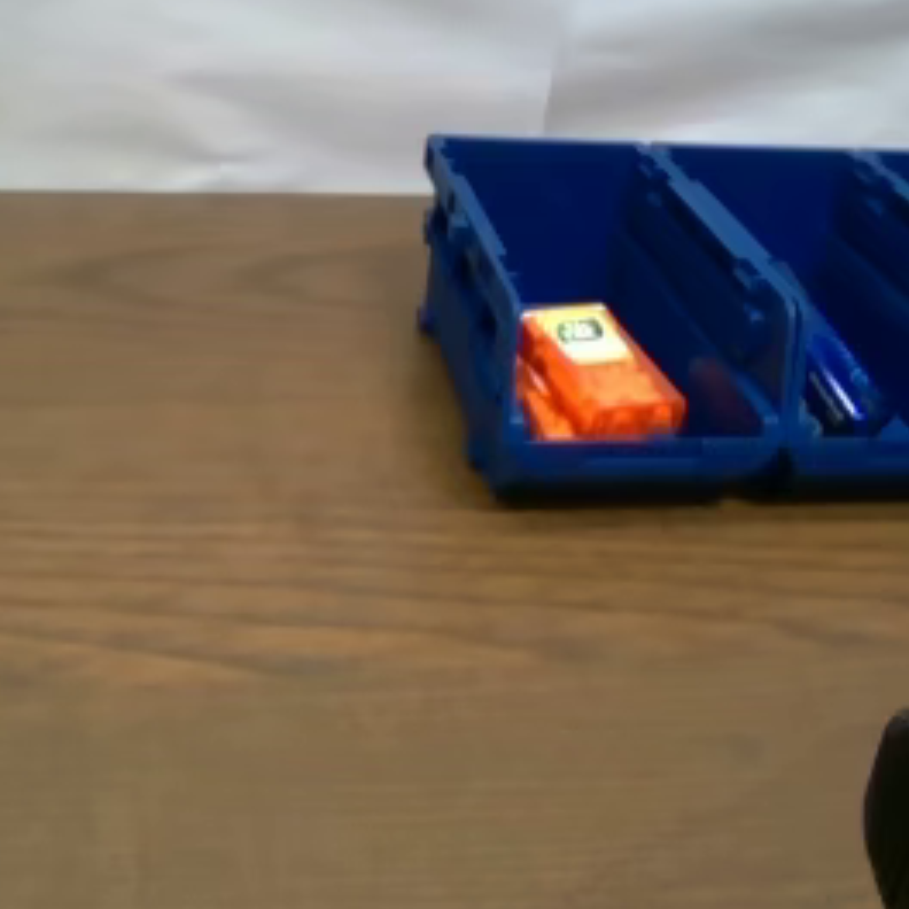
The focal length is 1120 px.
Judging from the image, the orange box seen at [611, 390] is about 60mm long.
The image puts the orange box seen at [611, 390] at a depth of 387mm.
